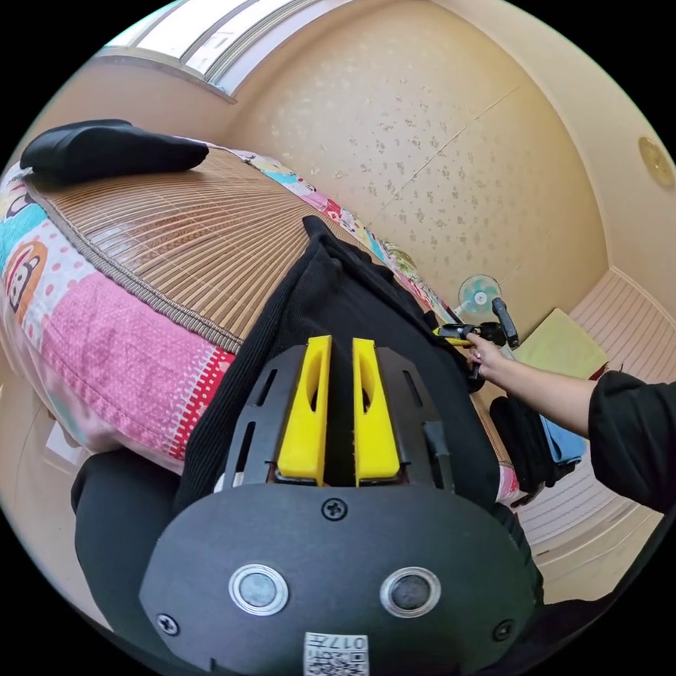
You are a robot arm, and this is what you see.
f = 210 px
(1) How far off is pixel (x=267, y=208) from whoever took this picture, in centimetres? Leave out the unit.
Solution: 44.4
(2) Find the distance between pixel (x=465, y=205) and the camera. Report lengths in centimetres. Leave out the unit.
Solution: 136.8
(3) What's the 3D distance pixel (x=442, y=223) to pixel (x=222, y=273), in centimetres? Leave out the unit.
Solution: 185.4
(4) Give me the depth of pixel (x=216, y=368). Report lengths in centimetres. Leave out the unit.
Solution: 13.2
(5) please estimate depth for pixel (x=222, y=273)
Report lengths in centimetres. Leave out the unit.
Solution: 20.1
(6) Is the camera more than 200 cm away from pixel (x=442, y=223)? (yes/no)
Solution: No.
